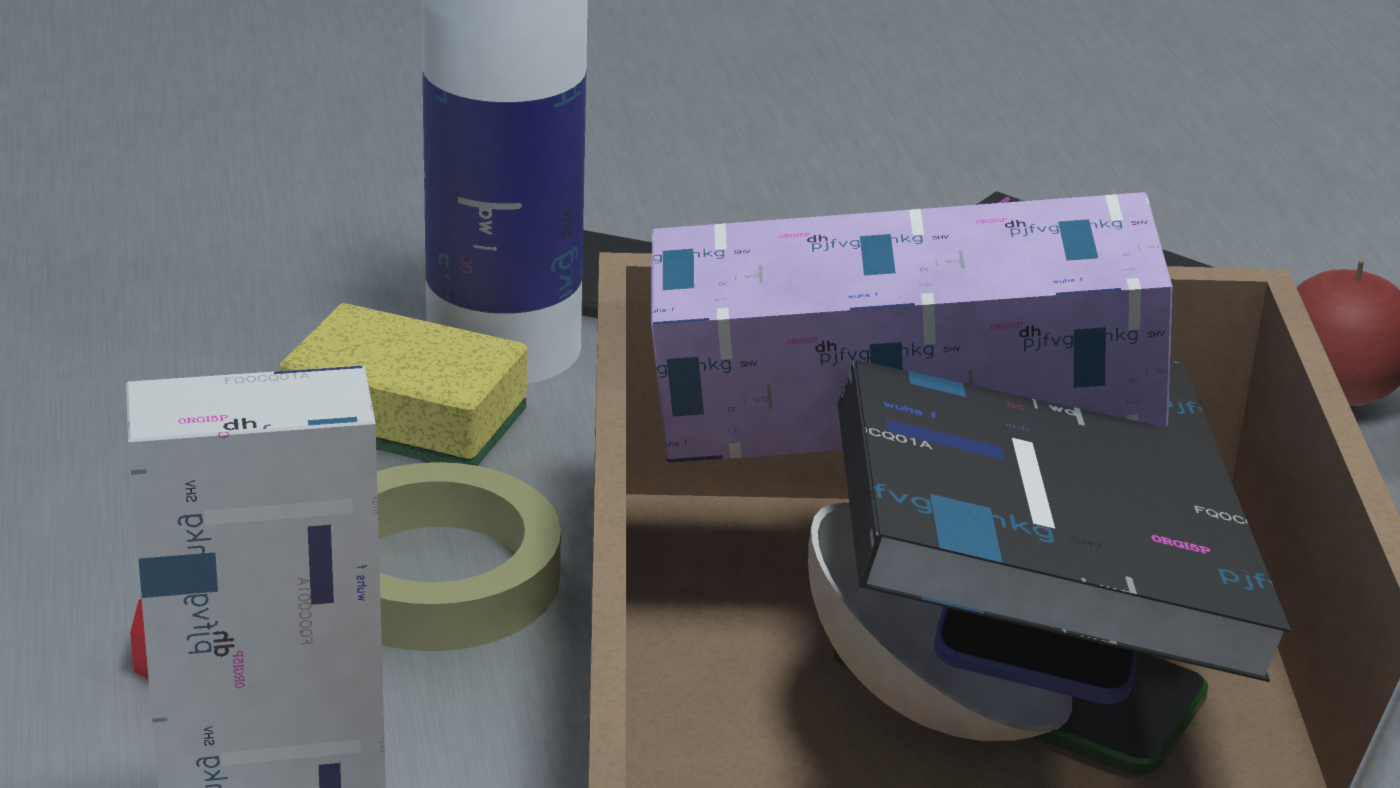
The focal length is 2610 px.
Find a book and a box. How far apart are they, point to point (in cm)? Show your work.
Book: pixel (1056, 517), depth ≈ 94.7 cm
Box: pixel (909, 307), depth ≈ 101.2 cm
Gap in the image plane ≈ 9.2 cm
Depth gap = 101.2 − 94.7 = 6.5 cm
Straight-line distance = √(gap in the image plane² + depth gap²) = √(9.2² + 6.5²) = 11.3 cm
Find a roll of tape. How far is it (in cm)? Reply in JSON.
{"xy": [482, 595], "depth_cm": 107.2}
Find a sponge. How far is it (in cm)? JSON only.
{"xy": [424, 381], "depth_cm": 119.2}
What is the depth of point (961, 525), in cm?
92.0
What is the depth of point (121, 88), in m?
1.529
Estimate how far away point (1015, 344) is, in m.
1.023
